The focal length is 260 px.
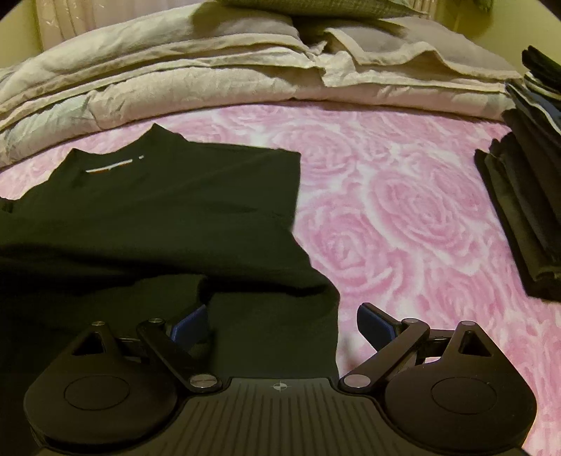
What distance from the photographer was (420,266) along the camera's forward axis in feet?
0.75

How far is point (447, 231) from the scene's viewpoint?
25.5cm

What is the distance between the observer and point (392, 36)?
0.34 metres

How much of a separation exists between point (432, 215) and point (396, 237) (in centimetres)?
6.9

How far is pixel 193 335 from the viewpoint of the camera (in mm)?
111

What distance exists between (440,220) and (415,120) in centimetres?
25.7

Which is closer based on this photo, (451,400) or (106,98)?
(451,400)

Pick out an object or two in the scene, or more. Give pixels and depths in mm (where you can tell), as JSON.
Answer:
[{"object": "pink rose-patterned bedspread", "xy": [403, 210], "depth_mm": 269}, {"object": "rumpled beige duvet", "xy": [210, 76], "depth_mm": 338}, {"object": "dark green shirt", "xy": [157, 210]}]

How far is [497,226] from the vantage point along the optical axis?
265 millimetres

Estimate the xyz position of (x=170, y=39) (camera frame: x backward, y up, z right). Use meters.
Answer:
(-0.297, 0.323, -0.172)

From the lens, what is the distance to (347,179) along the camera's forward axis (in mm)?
293

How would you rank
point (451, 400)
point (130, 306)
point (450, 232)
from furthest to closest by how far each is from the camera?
1. point (450, 232)
2. point (130, 306)
3. point (451, 400)

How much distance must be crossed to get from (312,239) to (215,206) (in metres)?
0.10

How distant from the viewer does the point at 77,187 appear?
0.27 m

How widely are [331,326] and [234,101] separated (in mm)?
362

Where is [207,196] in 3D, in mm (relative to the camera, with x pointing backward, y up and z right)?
(-261, 47, -73)

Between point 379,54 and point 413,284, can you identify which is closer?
point 413,284

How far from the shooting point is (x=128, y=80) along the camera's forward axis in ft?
1.04
